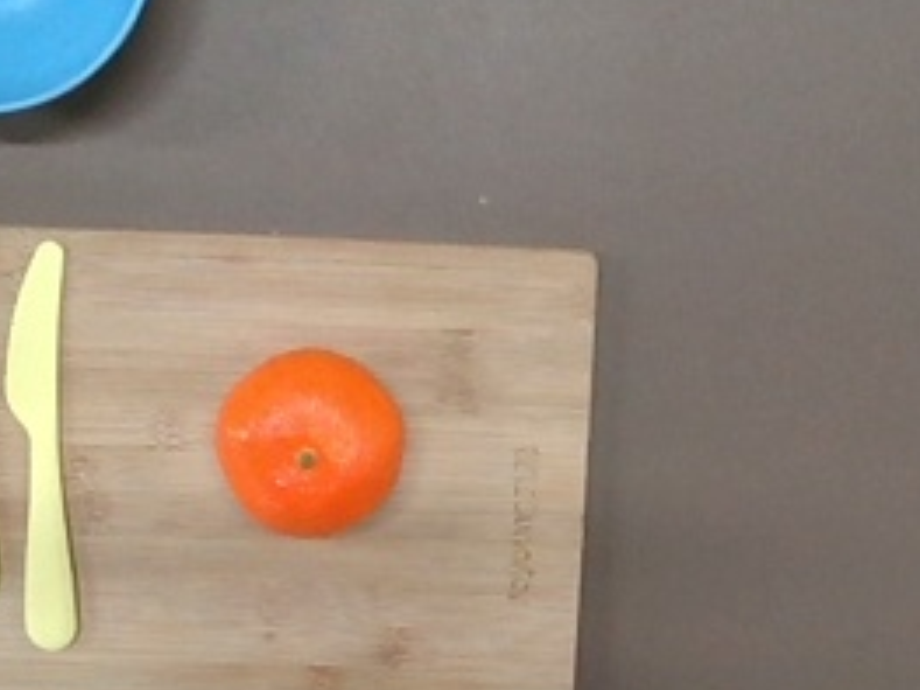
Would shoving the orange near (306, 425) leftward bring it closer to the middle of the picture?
no
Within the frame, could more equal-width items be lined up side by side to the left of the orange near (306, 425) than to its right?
no
